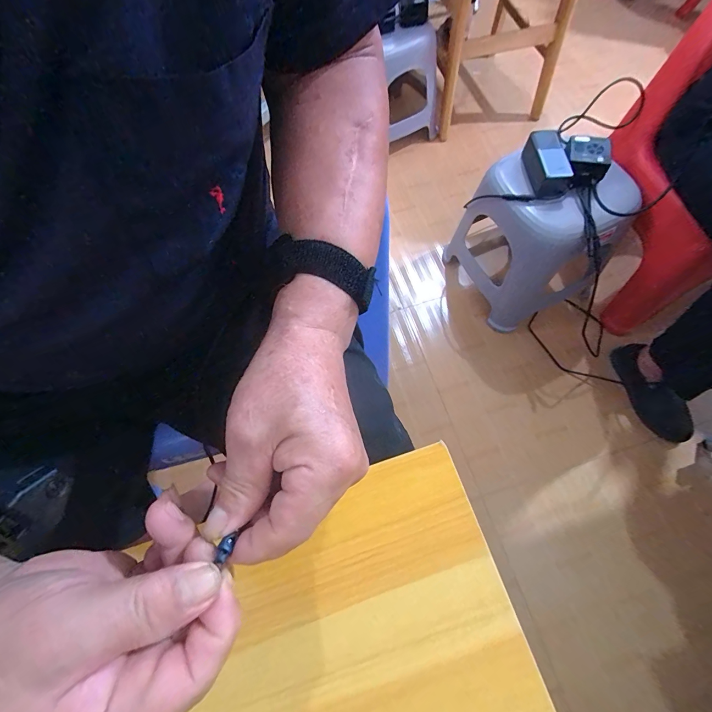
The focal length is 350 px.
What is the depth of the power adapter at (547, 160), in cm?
71.2
